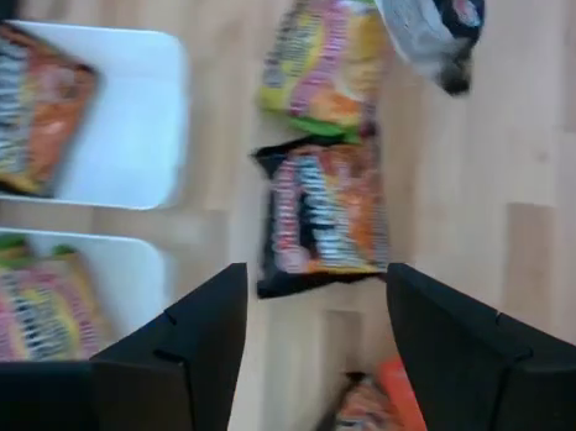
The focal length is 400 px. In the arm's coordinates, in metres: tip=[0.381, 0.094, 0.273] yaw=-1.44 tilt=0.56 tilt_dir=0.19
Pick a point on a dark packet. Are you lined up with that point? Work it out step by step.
Dark packet: at (323, 221)
Going straight down, the gripper lands at: (305, 295)
Gap right in the image ≈ 0.016 m
Gap up in the image ≈ 0.059 m
Image right, in the arm's axes = (cos(yaw), sin(yaw)) = (cos(-1.44), sin(-1.44)) = (0.130, -0.991)
Image up, in the arm's axes = (-sin(yaw), cos(yaw)) = (0.991, 0.130)
Move = gap right × image right + gap up × image up = 0.016 × (0.130, -0.991) + 0.059 × (0.991, 0.130) = (0.061, -0.008) m
Goal = tip + move = (0.381, 0.094) + (0.061, -0.008) = (0.442, 0.086) m
Length of the move = √(0.061² + (-0.008)²) = 0.062 m
Lined up (within 0.02 m)? 0.062 ≥ 0.02, so no
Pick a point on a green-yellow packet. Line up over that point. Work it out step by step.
Green-yellow packet: at (317, 62)
Going straight down, the gripper lands at: (305, 295)
Gap right in the image ≈ 0.014 m
Gap up in the image ≈ 0.206 m
Image right, in the arm's axes = (cos(yaw), sin(yaw)) = (cos(-1.44), sin(-1.44)) = (0.130, -0.991)
Image up, in the arm's axes = (-sin(yaw), cos(yaw)) = (0.991, 0.130)
Move = gap right × image right + gap up × image up = 0.014 × (0.130, -0.991) + 0.206 × (0.991, 0.130) = (0.206, 0.013) m
Goal = tip + move = (0.381, 0.094) + (0.206, 0.013) = (0.587, 0.107) m
Length of the move = √(0.206² + 0.013²) = 0.206 m
Lined up already (within 0.02 m)? 0.206 ≥ 0.02, so no
